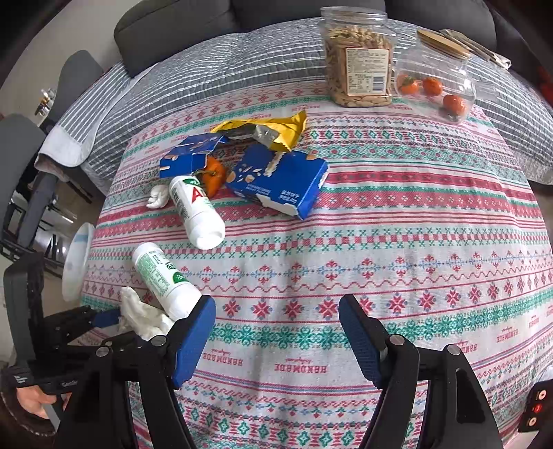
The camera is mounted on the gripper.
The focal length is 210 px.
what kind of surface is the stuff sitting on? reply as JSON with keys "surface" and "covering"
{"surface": "table", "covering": "patterned striped cloth"}

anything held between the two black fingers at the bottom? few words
no, nothing between them

Are the camera and the opened yellow foil wrapper at x=274, y=126 less than 40 cm apart? Answer yes or no.
Yes.

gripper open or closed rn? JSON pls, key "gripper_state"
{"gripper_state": "open"}

Looking at this photo, what's the depth of the spot at x=280, y=186?
18.5 cm.

